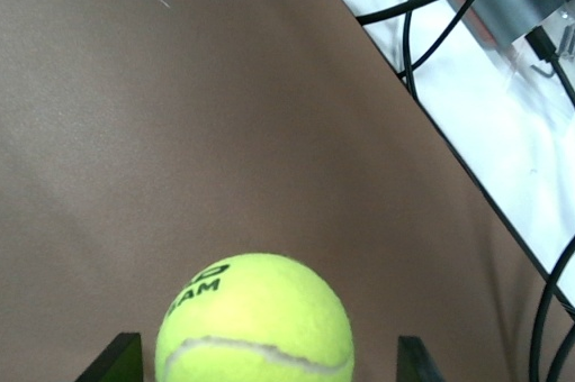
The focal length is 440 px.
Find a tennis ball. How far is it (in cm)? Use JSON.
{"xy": [255, 355], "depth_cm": 11.5}
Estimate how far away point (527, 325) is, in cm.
22.3
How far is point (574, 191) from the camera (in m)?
0.262
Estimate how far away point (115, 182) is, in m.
0.170
